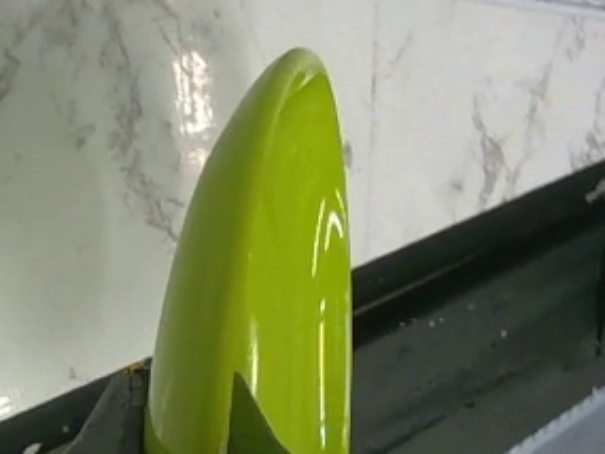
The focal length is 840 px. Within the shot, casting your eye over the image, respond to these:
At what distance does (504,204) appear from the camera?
0.383m

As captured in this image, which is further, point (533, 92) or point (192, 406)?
point (533, 92)

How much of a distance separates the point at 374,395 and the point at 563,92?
6.03 inches

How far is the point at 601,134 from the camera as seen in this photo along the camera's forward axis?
0.412m

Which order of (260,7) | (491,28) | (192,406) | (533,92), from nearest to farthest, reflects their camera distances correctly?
(192,406), (260,7), (491,28), (533,92)

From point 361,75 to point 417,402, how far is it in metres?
0.158

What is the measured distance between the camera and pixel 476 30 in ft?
1.062

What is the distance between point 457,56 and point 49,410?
19.4cm

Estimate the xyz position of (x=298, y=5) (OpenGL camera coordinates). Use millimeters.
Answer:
(-2, 67, -261)

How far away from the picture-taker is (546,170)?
1.277 feet

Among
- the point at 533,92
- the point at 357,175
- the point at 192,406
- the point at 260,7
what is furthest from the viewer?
the point at 533,92

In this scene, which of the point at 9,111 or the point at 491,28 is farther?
the point at 491,28

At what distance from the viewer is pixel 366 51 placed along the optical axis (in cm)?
28.8

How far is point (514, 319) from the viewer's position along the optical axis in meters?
0.411

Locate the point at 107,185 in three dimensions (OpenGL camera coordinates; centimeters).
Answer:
(-5.6, 1.2, -23.4)

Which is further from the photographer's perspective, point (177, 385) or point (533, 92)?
point (533, 92)

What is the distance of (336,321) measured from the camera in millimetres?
209

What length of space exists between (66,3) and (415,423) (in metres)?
0.250

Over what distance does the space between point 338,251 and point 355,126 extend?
101mm

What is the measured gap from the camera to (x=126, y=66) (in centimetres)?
22.6

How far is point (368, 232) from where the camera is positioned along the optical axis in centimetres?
32.0

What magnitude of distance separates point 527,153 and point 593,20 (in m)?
0.061

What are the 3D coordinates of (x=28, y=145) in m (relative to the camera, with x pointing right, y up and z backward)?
(-0.072, 0.022, -0.213)
